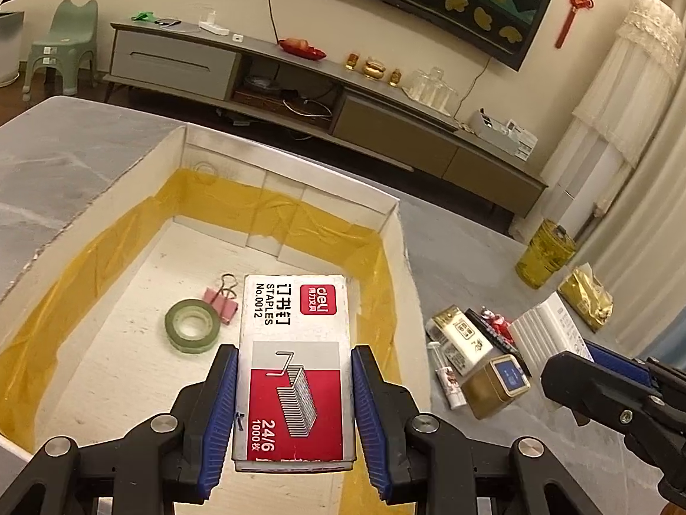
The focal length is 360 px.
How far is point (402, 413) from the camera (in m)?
0.083
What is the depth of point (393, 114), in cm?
144.7
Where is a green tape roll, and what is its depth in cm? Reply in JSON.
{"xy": [187, 341], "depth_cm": 28.3}
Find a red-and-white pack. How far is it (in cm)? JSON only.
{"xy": [295, 381], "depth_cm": 11.1}
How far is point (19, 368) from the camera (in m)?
0.156
